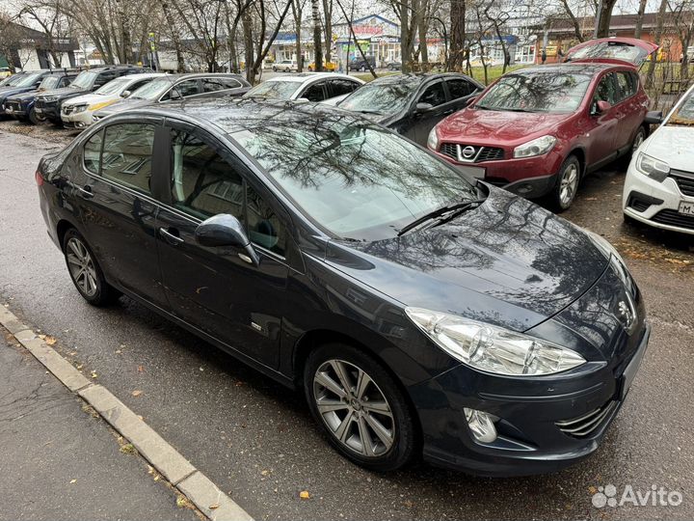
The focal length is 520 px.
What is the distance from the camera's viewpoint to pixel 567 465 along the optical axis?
215 cm

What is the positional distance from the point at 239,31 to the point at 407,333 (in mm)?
25612

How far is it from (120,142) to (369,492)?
2868mm

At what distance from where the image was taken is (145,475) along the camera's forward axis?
2.55 m

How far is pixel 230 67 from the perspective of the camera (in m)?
25.0

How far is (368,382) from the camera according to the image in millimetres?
2367

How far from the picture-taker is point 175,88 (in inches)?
499

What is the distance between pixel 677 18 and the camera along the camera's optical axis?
55.9ft

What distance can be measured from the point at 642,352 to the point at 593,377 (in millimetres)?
560

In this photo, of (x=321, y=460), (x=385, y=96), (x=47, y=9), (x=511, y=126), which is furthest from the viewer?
(x=47, y=9)

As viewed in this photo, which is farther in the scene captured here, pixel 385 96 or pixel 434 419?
pixel 385 96

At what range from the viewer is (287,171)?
9.39 feet

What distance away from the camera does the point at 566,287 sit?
2.40 metres

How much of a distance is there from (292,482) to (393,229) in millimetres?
1353

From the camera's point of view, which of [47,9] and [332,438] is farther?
[47,9]

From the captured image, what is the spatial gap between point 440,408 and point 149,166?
2.38 m

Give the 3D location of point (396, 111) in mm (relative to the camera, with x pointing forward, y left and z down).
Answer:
(8297, -794, -2382)

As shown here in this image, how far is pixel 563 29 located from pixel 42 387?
3765 cm

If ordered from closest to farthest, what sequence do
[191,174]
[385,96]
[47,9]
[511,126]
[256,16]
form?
[191,174], [511,126], [385,96], [256,16], [47,9]

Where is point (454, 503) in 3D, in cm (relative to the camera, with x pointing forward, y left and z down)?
(233, -48, 109)

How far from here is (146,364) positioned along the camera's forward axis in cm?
354

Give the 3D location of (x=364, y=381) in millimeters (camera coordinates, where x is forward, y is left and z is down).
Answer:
(2377, -82, 554)

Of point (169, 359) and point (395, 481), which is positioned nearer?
point (395, 481)
